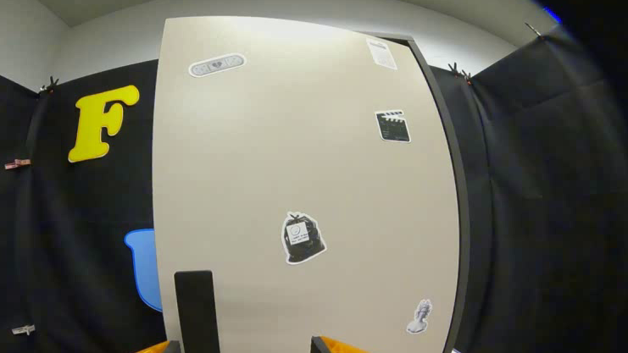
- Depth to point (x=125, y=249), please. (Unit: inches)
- 25.5 inches.
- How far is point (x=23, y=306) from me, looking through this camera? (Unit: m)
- Its depth is about 0.414 metres.
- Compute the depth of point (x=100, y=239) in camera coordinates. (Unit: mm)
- Somewhere near 638 millimetres.
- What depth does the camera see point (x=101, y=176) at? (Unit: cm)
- Approximately 69.4 centimetres.
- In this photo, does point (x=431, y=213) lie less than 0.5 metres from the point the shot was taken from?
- Yes
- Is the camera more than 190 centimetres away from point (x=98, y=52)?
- No
